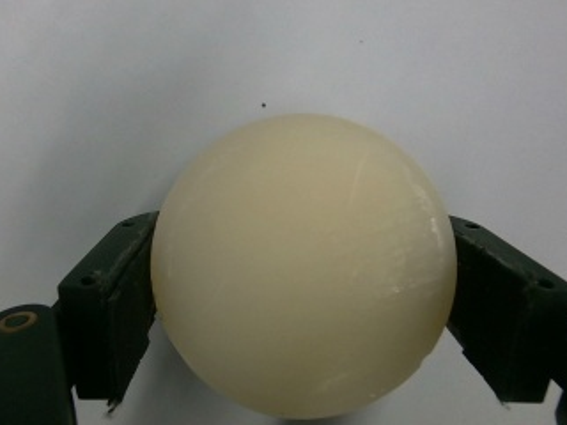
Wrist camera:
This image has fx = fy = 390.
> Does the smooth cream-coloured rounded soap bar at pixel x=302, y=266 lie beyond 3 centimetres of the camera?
yes
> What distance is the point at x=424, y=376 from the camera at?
about 11.9 centimetres
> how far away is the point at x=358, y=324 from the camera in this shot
about 7.4 centimetres
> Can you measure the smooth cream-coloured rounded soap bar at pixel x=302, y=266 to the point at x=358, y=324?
about 1.6 centimetres
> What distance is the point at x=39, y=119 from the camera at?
about 11.1 centimetres
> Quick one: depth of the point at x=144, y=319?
about 8.0 centimetres
